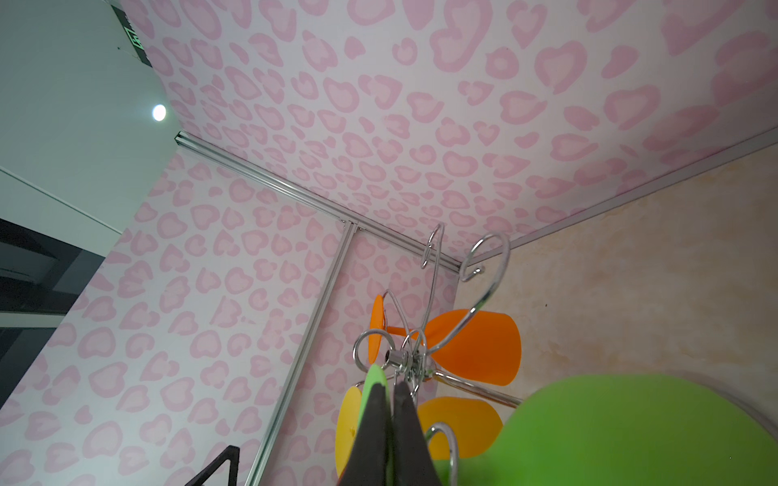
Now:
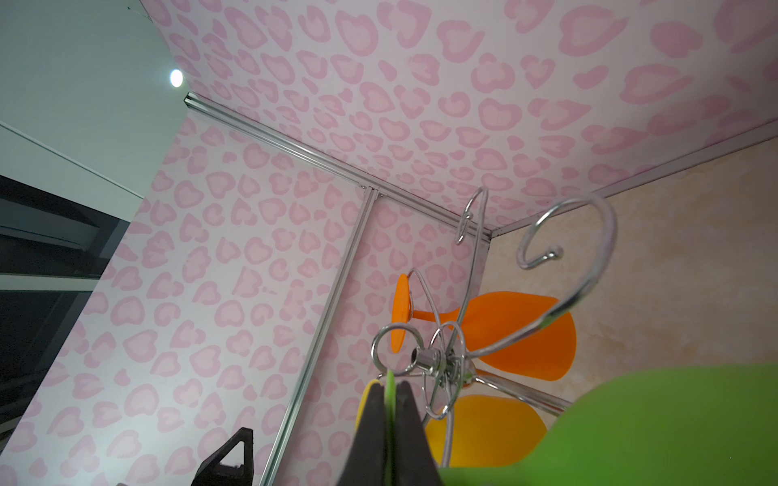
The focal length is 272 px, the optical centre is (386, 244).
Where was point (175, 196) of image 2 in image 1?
[158, 227]
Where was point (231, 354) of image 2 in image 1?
[205, 386]
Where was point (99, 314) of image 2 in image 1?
[65, 347]
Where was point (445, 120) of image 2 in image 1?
[416, 166]
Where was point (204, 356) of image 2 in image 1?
[176, 389]
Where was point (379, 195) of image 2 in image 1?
[358, 228]
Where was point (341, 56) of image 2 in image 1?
[327, 111]
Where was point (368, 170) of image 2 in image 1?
[348, 206]
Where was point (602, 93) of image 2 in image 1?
[536, 152]
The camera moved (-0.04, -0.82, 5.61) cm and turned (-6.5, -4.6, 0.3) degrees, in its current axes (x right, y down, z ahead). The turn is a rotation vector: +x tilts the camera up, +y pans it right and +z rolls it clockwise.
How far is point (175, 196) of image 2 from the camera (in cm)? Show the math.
In image 1: (158, 227)
Lens distortion: small
Without the rotation = (158, 227) rotated by (6.5, 4.6, -0.3) degrees = (190, 199)
Disparity in x = 190 − 175 = 15 px
Pixels from centre = 190 − 386 = -196 px
Depth = (focal length × move right − pixels from centre × move ahead) ÷ disparity = (272 × (-0.04) − (-196) × 5.61) ÷ 15 = (-10.88 − (-1099.56)) ÷ 15 = 1088.68 ÷ 15 = 72.6 cm
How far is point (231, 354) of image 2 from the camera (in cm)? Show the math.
In image 1: (205, 386)
Lens distortion: small, but non-square pixels can throw off triangulation
Depth ≈ 70.3 cm
